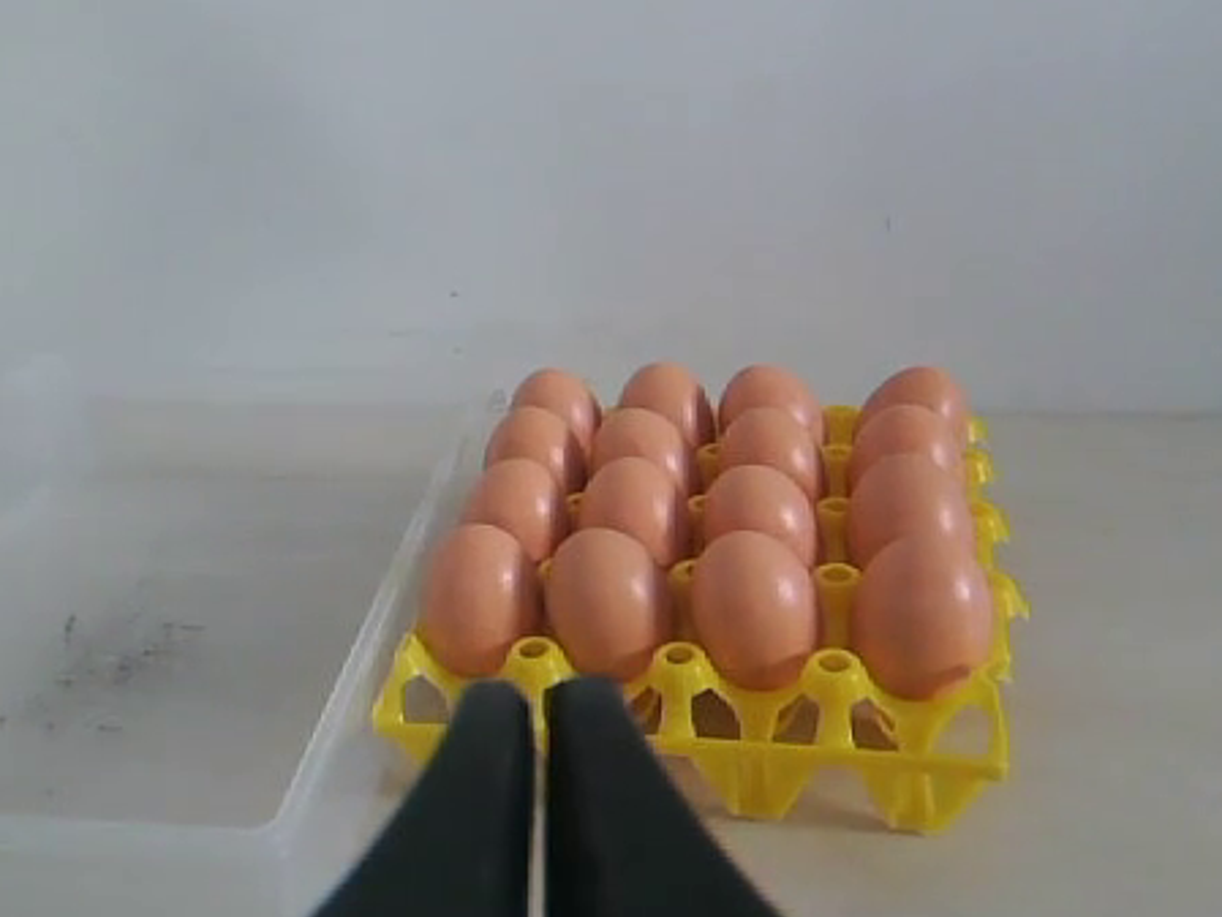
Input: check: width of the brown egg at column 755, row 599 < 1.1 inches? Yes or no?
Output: No
